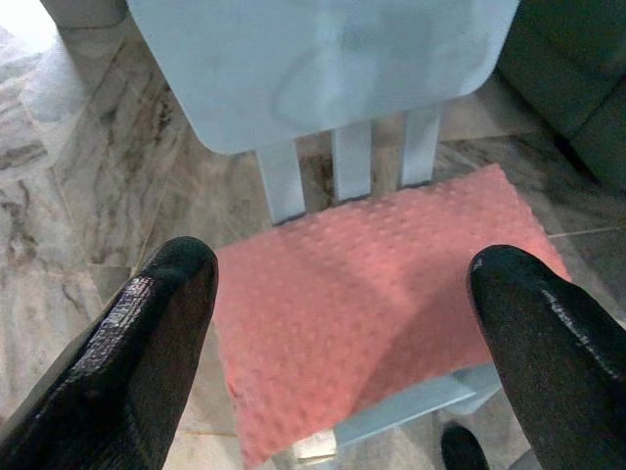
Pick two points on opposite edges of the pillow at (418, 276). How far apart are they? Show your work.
True size ≈ 39.7 cm
Edges: (223, 364), (538, 223)
Size in the image = √((538 - 223)² + (364 - 223)²) = 345 px
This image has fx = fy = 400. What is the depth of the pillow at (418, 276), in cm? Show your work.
Depth = focal length × true size / size in the image = 400 × 39.7 / 345 = 46.0 cm
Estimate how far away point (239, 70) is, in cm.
34.7
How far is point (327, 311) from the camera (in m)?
0.42
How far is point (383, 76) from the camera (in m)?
0.40
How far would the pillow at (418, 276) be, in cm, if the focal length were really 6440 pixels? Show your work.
Depth = focal length × true size / size in the image = 6440 × 39.7 / 345 = 741.1 cm
